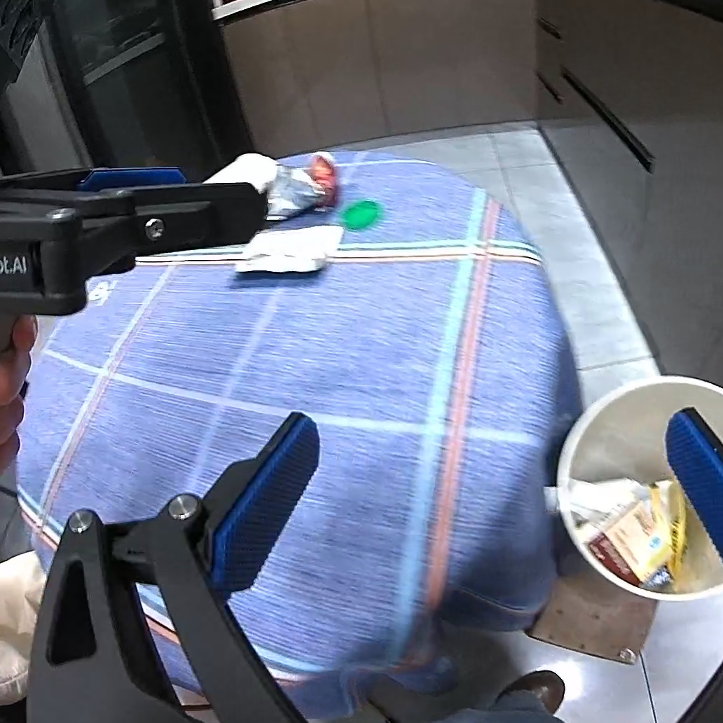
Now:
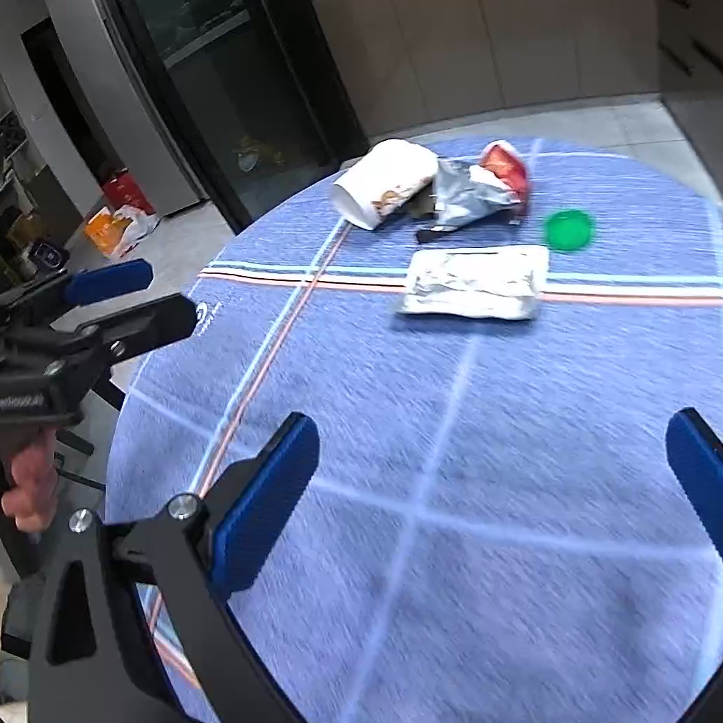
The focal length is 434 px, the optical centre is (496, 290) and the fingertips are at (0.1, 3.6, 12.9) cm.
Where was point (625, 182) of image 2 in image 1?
[415, 179]
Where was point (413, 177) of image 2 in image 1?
[261, 181]
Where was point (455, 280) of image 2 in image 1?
[273, 250]
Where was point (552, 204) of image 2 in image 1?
[356, 198]
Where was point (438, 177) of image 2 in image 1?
[275, 180]
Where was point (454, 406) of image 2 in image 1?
[257, 333]
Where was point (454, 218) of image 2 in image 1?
[283, 210]
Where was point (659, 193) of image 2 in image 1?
[439, 186]
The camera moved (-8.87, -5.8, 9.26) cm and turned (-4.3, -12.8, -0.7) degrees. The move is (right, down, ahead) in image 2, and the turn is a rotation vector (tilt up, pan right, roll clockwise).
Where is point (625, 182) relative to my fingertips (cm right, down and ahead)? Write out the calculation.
Same point in image 1: (415, 179)
Lens distortion: too large to triangulate
Depth: about 33.7 cm
Right of the camera: about 10.6 cm
Down from the camera: about -8.8 cm
Offset = (right, down, depth) - fingertips = (10.6, -8.8, 33.7) - (0.1, 3.6, 12.9) = (10.5, -12.4, 20.8) cm
Between the fingers? no
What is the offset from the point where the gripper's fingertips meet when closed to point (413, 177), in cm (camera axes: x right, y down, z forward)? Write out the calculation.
Same point in image 1: (261, 181)
Lens distortion: too large to triangulate
Depth: about 34.4 cm
Right of the camera: about -6.8 cm
Down from the camera: about -9.3 cm
Offset = (right, down, depth) - fingertips = (-6.8, -9.3, 34.4) - (0.1, 3.6, 12.9) = (-6.9, -12.9, 21.5) cm
Between the fingers? no
